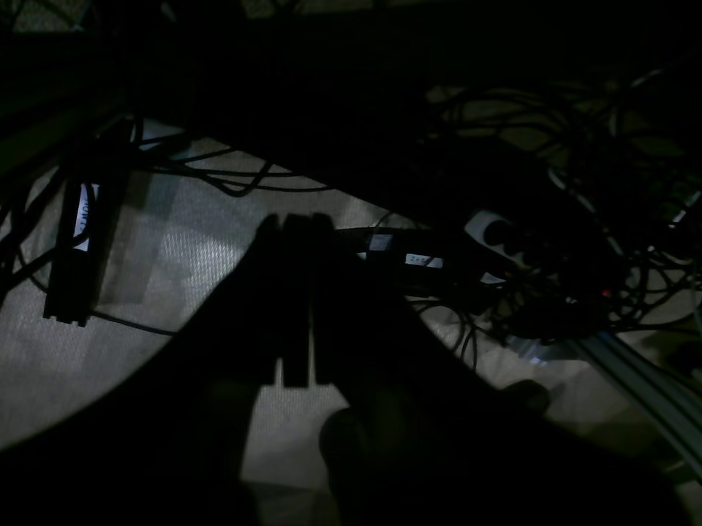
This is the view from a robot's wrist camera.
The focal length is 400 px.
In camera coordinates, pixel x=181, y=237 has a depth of 558 millimetres.
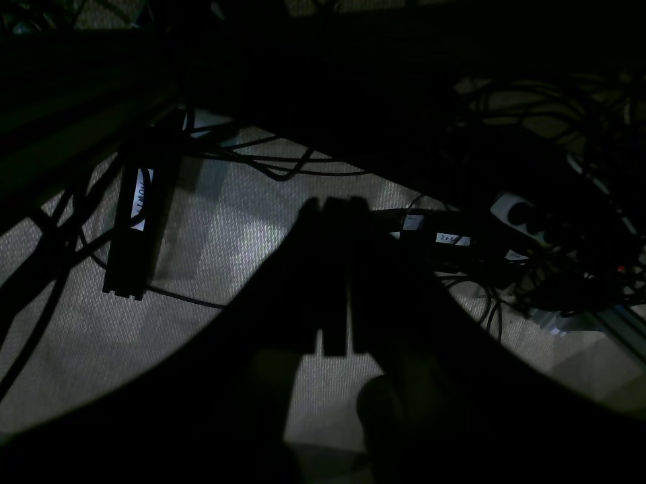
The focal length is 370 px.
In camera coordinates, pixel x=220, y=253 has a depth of 613 millimetres.
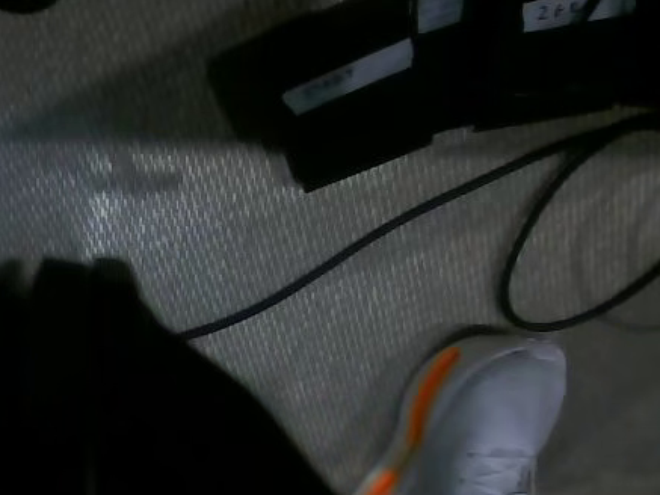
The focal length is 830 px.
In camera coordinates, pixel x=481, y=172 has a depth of 654 millimetres.
